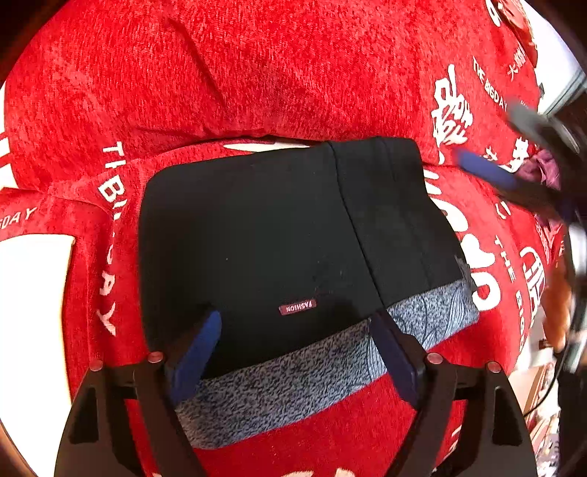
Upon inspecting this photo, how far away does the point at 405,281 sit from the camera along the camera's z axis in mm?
144

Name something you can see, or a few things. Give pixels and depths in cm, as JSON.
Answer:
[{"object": "red sofa cover", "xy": [234, 73], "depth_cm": 17.5}, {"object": "folded pants", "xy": [293, 235], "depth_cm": 14.6}]

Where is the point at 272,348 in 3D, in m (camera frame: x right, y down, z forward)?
(-0.011, 0.048, 0.104)

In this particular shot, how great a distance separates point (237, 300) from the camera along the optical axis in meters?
0.12

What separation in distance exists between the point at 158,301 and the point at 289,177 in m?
0.13

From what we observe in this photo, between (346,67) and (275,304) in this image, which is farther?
(346,67)

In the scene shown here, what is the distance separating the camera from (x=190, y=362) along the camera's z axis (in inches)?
2.87

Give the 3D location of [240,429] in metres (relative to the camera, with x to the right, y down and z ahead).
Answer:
(-0.026, 0.085, 0.080)

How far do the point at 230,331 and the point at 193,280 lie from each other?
0.04 meters

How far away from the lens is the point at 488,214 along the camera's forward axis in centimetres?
36.9

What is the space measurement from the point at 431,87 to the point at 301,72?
228 mm

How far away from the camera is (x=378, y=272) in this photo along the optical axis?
14.4 cm

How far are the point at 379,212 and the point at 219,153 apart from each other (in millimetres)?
214

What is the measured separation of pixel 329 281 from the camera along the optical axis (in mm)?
135

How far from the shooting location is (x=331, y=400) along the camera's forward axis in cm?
9.7

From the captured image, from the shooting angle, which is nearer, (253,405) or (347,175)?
(253,405)

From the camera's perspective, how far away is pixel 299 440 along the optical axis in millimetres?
128

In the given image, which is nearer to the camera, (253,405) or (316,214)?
(253,405)
